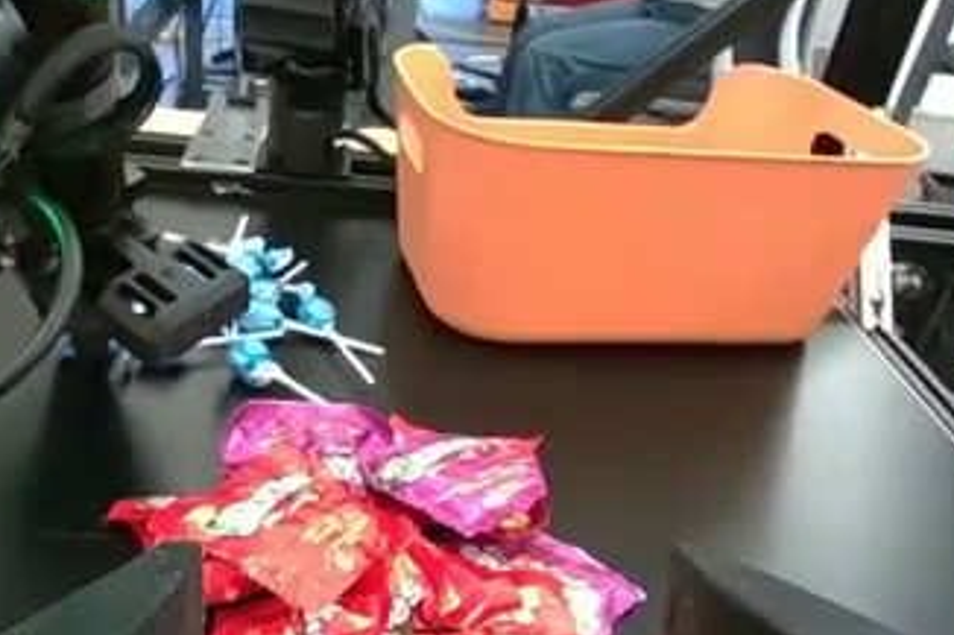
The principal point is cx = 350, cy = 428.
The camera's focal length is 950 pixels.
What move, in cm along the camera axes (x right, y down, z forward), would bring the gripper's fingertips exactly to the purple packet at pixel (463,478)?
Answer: (3.3, 0.0, 26.0)
